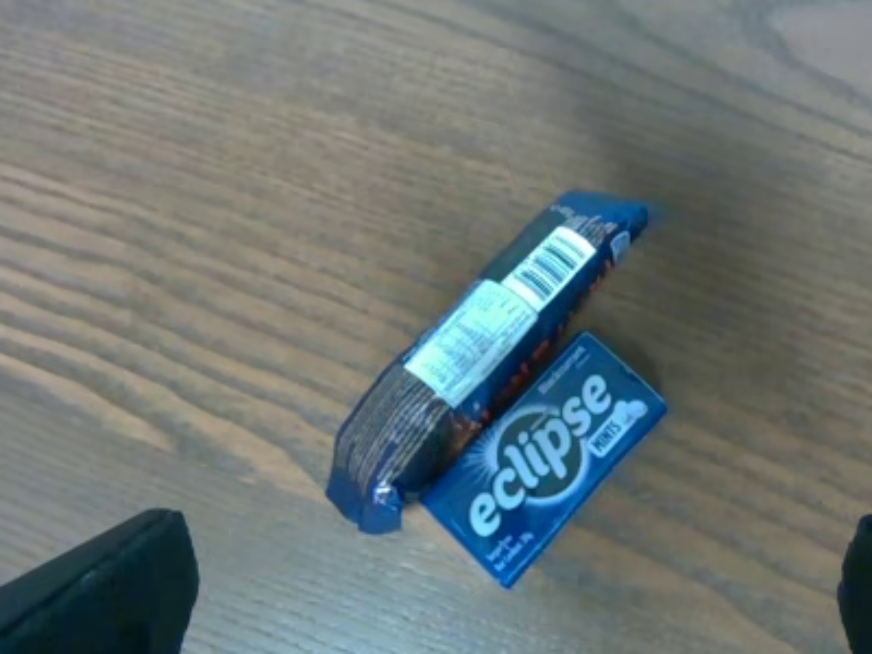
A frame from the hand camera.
### Measure the width of the blue pack at (524, 476) from the image. Roughly is fine. Write numbers in words.
Four centimetres.

### depth from camera for the blue pack at (524, 476)
Roughly is fine. Write numbers in words.
Twenty-two centimetres.

